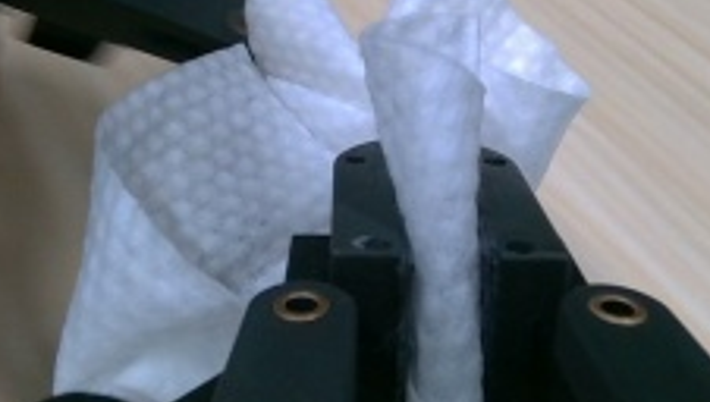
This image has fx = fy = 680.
> Can you tell how far the spot at (658, 152) is from the camera? Roughly is fine.
192 millimetres
> Which is at a greater distance from the camera, the white wipe seen at (205, 196) or the spot at (83, 130)?
the spot at (83, 130)
> In this image, which is closer: the spot at (262, 227) or the spot at (375, 1)?
the spot at (262, 227)
> which is deeper the spot at (284, 190) or the spot at (648, 340)
the spot at (284, 190)
> Please report the distance between the lens and the spot at (196, 76). Roughly is fine.
98 millimetres
> The white wipe seen at (205, 196) and the spot at (658, 152): distance? Roughly is fine.
144 millimetres
